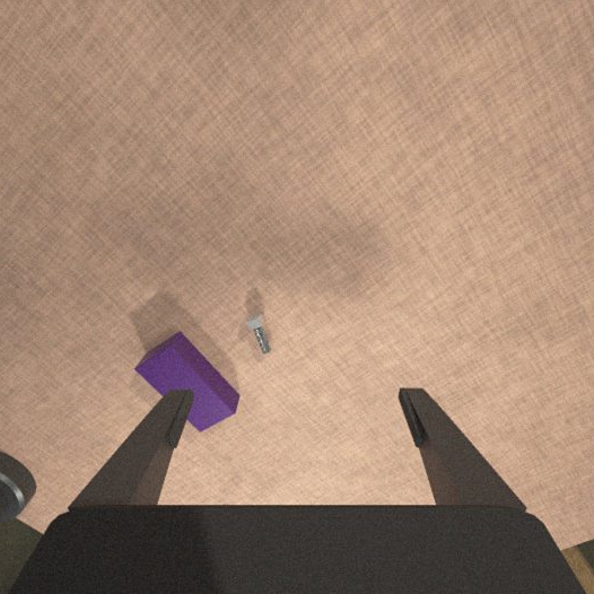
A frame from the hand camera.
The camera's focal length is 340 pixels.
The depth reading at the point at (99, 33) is 19 cm.
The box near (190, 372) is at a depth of 26 cm.
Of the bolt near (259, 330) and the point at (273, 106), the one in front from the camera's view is the point at (273, 106).
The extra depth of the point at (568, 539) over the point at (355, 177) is 15 cm.
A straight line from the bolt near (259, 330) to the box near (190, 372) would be 6 cm long.
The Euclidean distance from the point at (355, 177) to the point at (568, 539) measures 45 cm.
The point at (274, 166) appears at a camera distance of 22 cm.
